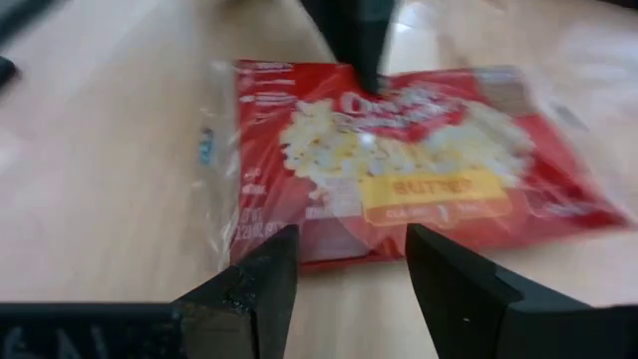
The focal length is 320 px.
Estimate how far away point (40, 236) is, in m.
0.109
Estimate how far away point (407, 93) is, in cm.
15.3
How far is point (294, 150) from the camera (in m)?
0.128
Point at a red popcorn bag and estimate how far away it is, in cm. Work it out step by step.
Location: (440, 154)
Endpoints: (218, 163), (590, 172)
Apparent span = √((590 − 218)² + (172 − 163)²) = 372 px
Actual span ≈ 15.9 cm
Distance = focal length × actual span ÷ apparent span = 320 × 15.9 ÷ 372 = 13.7 cm
